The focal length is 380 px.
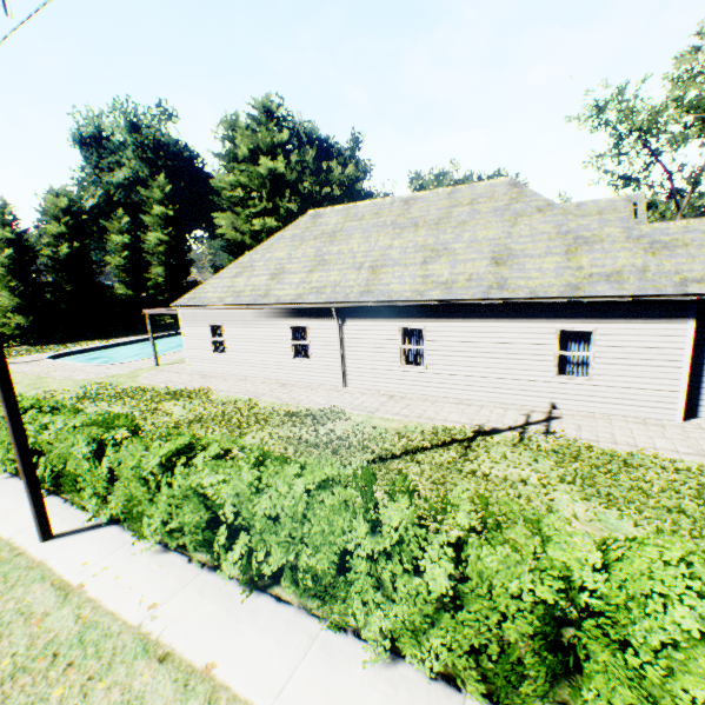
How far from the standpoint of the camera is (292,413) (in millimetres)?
12503

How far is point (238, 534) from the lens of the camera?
6738mm

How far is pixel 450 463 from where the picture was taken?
860 cm

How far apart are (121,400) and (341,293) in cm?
989

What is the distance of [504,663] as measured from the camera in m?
3.40

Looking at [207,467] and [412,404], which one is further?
[412,404]

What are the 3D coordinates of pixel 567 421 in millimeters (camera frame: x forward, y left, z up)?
(10518, -6086, -1962)

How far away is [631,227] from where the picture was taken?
459 inches

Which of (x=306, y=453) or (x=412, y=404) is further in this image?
(x=412, y=404)

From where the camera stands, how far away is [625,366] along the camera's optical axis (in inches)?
409

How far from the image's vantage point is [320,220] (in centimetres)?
1914

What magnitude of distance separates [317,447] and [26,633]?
6.09 meters

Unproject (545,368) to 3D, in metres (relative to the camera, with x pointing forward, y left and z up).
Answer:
(11.41, -5.90, -0.51)

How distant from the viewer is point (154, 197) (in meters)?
43.1

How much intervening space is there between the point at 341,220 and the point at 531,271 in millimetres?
9803

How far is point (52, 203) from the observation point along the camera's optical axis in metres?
34.6

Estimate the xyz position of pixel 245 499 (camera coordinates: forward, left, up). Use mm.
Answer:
(5165, 1468, -2022)

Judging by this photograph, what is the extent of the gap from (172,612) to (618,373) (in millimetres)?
11684

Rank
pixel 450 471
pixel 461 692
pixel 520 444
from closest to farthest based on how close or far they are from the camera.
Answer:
pixel 461 692, pixel 450 471, pixel 520 444

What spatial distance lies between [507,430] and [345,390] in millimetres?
6491

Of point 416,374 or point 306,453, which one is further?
point 416,374

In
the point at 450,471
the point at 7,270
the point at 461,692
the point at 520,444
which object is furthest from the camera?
the point at 7,270

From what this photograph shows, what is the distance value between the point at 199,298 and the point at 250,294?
10.8ft
